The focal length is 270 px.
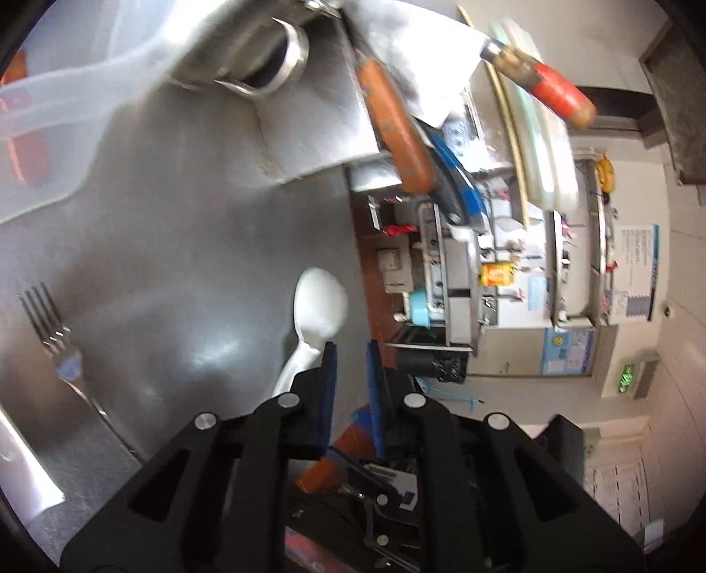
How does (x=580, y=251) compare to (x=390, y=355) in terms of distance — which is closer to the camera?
(x=580, y=251)

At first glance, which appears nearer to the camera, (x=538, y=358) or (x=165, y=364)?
(x=165, y=364)

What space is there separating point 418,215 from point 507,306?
133.9 cm

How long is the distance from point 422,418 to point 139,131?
0.211 meters

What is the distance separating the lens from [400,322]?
2.721m

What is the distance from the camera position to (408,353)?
8.282 ft

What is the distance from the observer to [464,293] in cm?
215.3

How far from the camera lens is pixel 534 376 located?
9.077 feet

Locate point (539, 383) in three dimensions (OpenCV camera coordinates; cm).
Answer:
(233.9, 121.8, 261.1)

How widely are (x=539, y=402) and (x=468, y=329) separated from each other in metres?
1.433

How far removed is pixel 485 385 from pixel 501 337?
2.027 ft

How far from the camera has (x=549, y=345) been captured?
8.497ft

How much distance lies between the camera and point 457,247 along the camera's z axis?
2.082m

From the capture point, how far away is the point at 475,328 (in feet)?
6.821

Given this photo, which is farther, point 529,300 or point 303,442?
point 529,300

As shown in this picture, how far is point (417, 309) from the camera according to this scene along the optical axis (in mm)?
2551

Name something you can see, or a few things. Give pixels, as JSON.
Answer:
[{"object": "steel holder", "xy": [309, 110]}, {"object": "clear plastic container", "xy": [58, 110]}, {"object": "red-handled cleaver", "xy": [547, 88]}, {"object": "steel table", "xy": [177, 247]}, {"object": "metal fork", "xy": [53, 335]}, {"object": "white plastic spoon", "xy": [317, 309]}]

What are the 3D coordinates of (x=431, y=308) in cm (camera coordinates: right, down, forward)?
(77.7, 22.7, 252.4)
